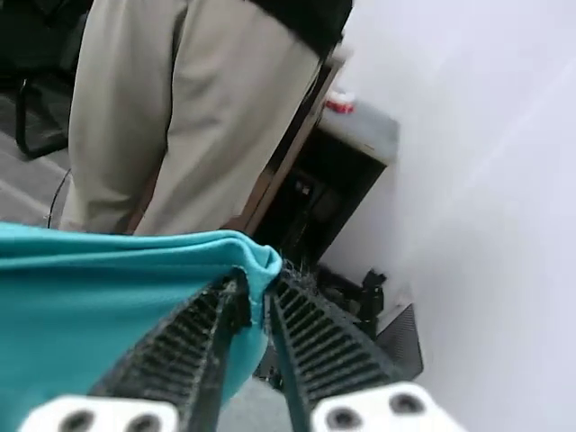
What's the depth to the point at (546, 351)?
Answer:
Looks like 717 mm.
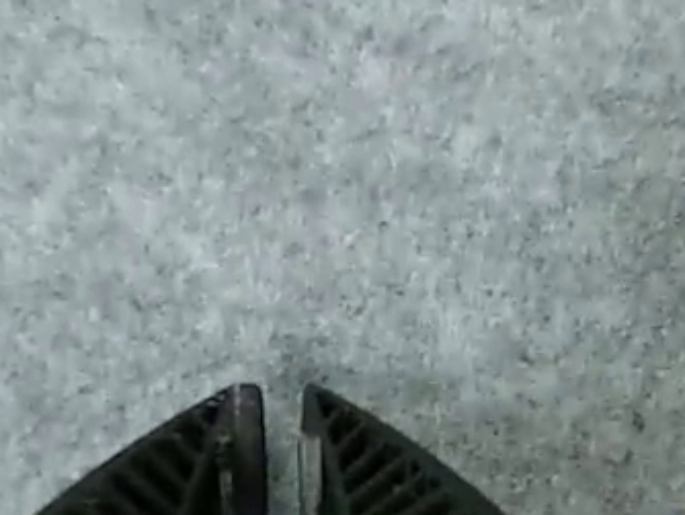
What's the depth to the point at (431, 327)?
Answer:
Looks like 133 mm.
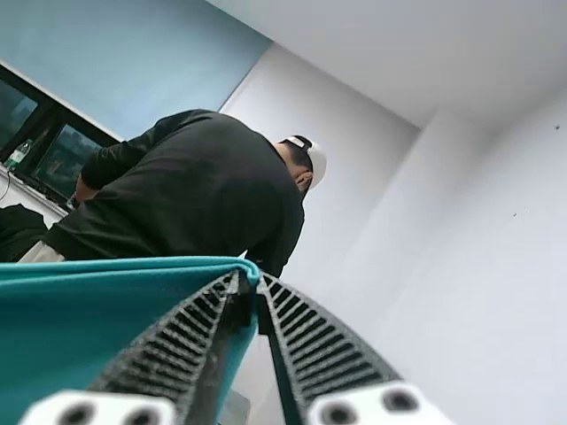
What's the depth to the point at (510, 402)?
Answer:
Looks like 976 mm.
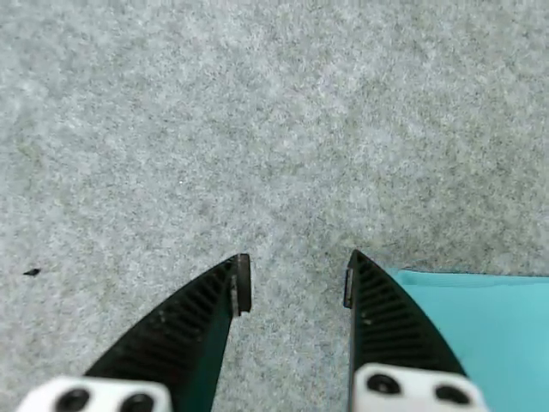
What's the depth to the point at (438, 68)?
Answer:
Looks like 207 mm.
